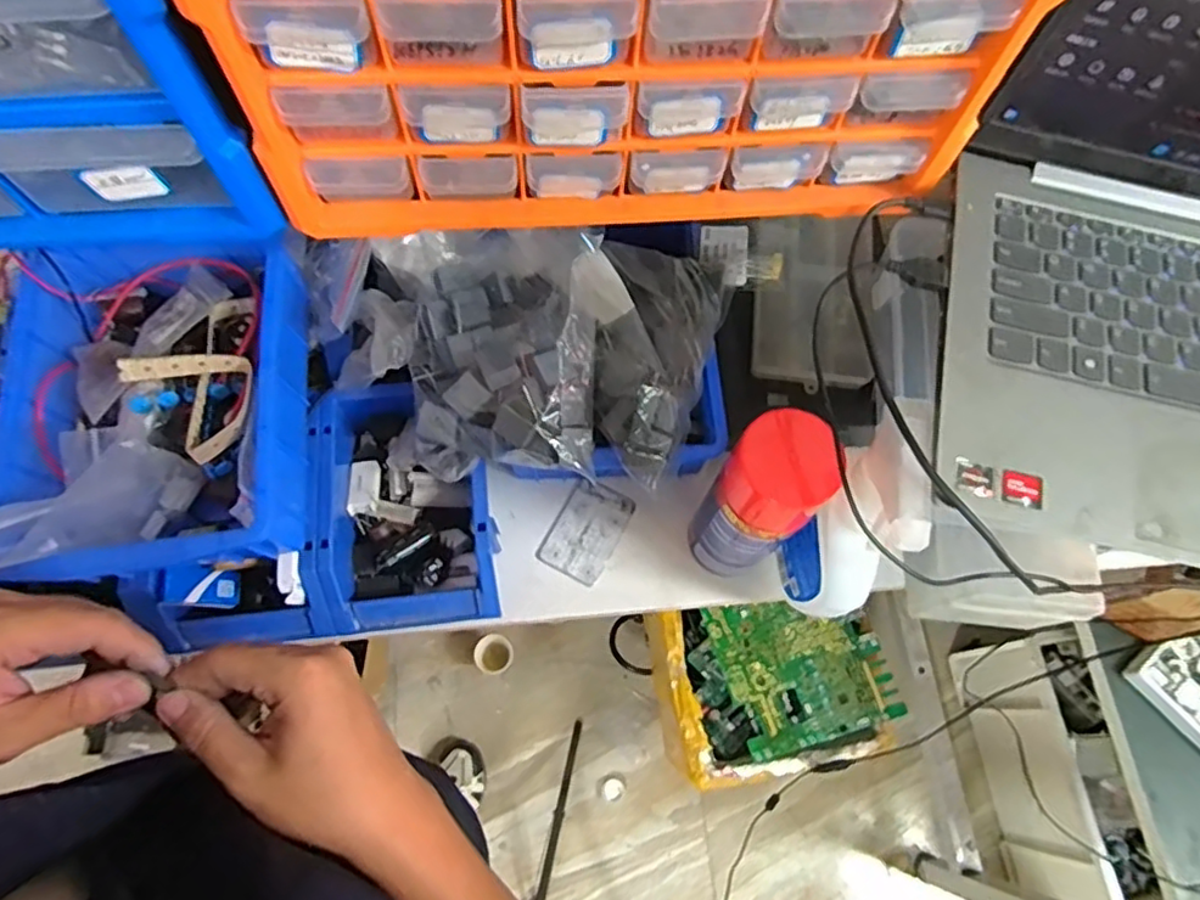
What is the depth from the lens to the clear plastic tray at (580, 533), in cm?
59.1
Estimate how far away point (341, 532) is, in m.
0.51
